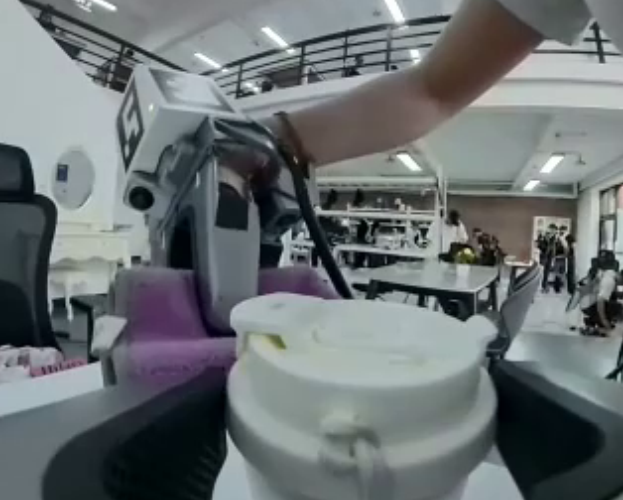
From the lens, pixel (479, 419) is about 81 mm away.
From the lens, pixel (286, 457) is about 83 mm away.
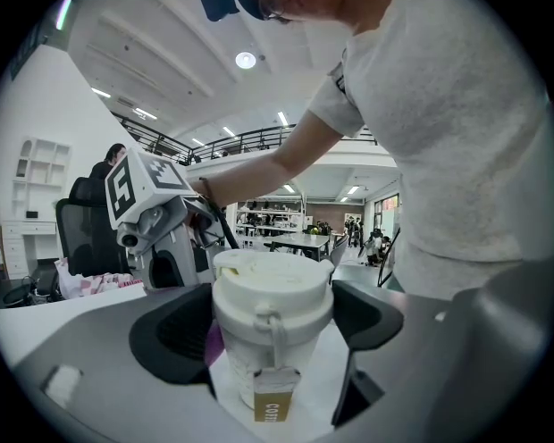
From the lens, the container at (272, 288) is about 82 mm away.
From the lens, pixel (243, 102) is about 4170 mm away.
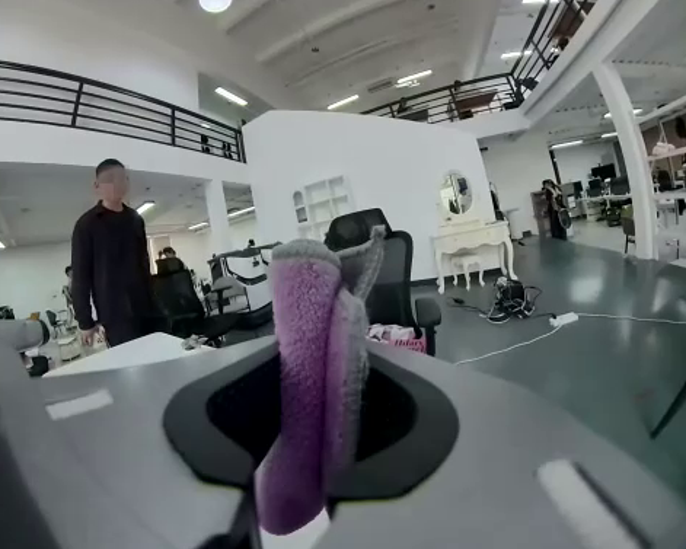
From the lens, pixel (312, 118) is about 3106 mm away.
From the lens, the cloth at (306, 348) is about 81 mm away.
